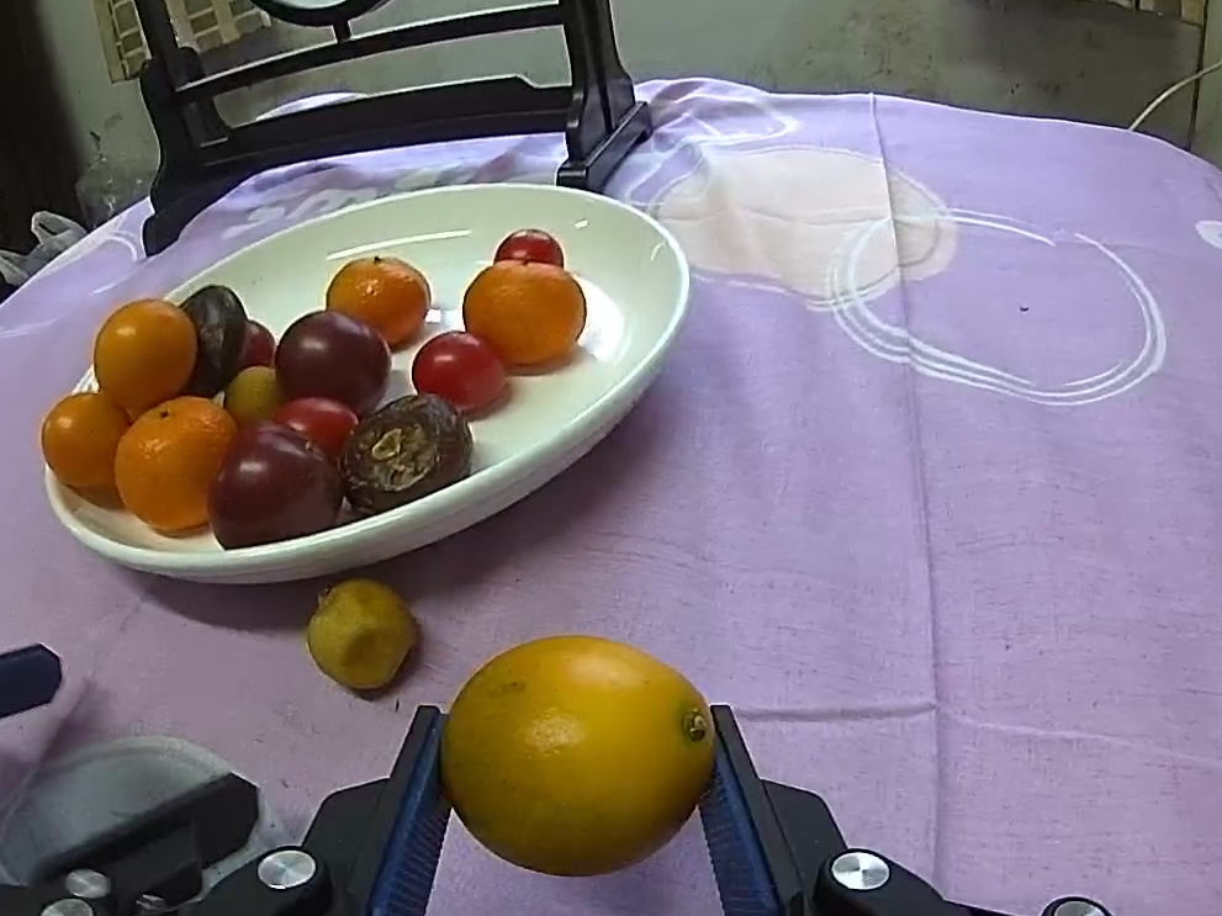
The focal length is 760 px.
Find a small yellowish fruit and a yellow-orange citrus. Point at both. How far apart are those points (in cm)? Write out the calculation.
Small yellowish fruit: at (360, 634), depth ≈ 17.9 cm
Yellow-orange citrus: at (580, 757), depth ≈ 9.8 cm
Gap across the image ≈ 5.3 cm
Depth gap = 17.9 − 9.8 = 8.1 cm
Distance = √(gap across the image² + depth gap²) = √(5.3² + 8.1²) = 9.7 cm
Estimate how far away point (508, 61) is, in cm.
96.3
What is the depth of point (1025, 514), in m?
0.194
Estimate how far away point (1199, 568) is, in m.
0.166
